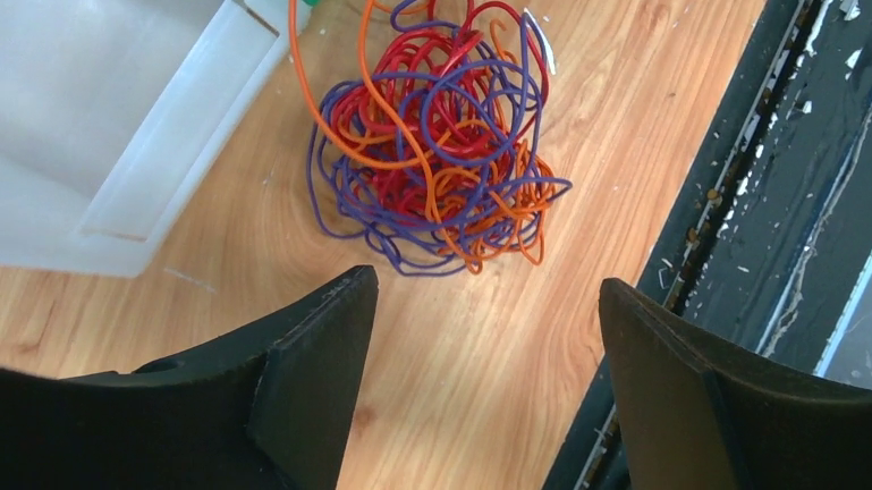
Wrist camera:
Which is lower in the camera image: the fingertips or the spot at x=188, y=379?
The spot at x=188, y=379
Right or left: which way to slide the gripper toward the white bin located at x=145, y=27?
Left
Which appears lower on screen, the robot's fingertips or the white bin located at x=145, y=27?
The robot's fingertips
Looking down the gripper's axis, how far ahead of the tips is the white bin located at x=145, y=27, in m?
Around 0.099 metres
